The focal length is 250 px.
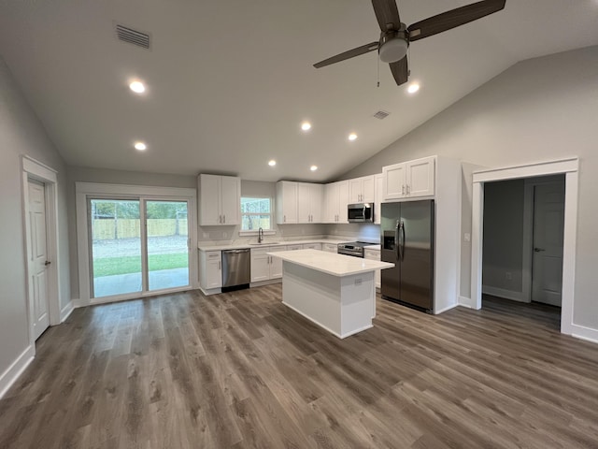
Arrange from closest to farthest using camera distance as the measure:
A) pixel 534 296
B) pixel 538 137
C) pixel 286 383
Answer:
pixel 286 383
pixel 538 137
pixel 534 296

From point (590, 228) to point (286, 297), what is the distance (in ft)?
13.5

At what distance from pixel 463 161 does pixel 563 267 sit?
1.95 metres

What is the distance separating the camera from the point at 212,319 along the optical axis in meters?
3.71

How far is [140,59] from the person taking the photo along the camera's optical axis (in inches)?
99.3

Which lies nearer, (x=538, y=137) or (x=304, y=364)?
(x=304, y=364)

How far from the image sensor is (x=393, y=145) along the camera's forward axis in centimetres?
526

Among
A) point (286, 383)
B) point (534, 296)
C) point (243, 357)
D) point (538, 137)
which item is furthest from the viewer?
point (534, 296)

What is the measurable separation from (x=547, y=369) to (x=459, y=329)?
0.92 meters

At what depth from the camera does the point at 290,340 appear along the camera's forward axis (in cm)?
304

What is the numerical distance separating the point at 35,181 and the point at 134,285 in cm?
236

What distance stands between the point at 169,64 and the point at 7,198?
2066 millimetres

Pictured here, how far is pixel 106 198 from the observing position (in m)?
4.55

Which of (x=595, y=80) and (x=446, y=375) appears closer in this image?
(x=446, y=375)

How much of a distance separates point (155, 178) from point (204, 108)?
225cm

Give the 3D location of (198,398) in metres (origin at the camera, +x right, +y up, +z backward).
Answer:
(-0.85, -1.47, -2.09)

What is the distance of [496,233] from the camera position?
467cm

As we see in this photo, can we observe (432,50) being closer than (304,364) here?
No

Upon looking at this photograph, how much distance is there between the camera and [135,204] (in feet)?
15.7

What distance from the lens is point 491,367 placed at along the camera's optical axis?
2469 mm

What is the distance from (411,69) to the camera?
3299 millimetres

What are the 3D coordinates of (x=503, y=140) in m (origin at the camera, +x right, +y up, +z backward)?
(3.04, 1.25, -3.67)

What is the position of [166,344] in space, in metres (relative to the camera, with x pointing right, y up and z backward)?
(-1.60, -1.45, -2.98)
